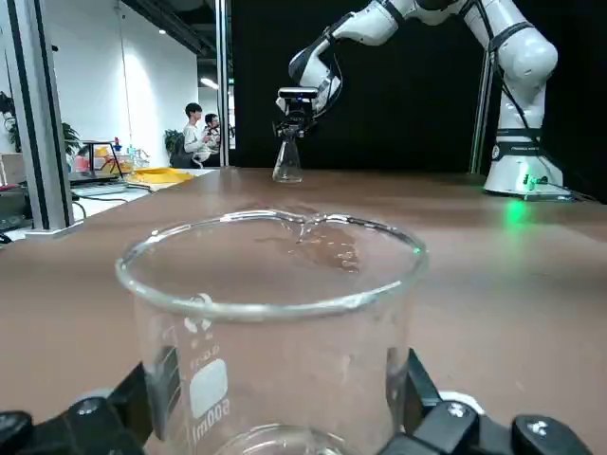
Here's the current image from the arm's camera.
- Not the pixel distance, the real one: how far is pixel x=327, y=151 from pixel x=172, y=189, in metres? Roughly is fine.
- ~0.84 m
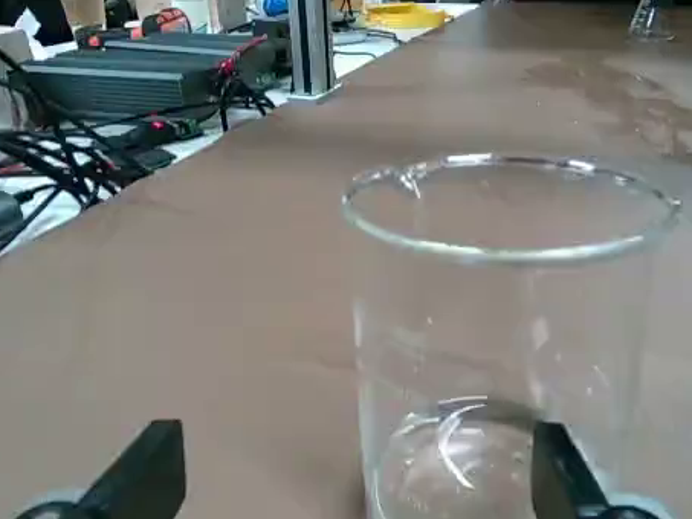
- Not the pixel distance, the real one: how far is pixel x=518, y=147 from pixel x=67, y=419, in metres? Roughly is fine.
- ~0.44 m
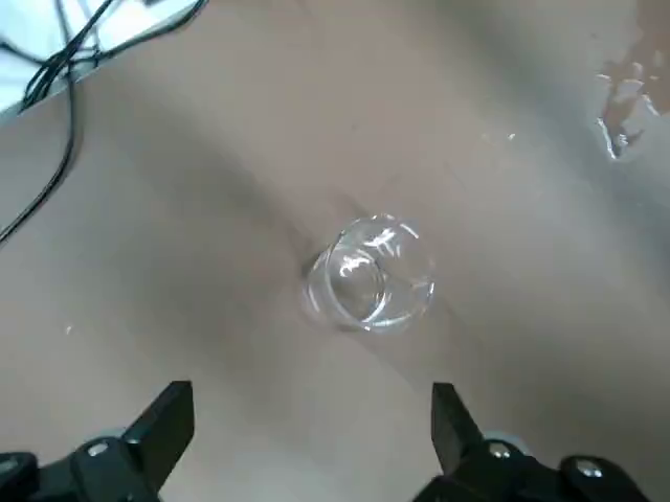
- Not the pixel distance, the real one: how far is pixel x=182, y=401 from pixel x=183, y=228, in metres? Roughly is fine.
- ~0.31 m
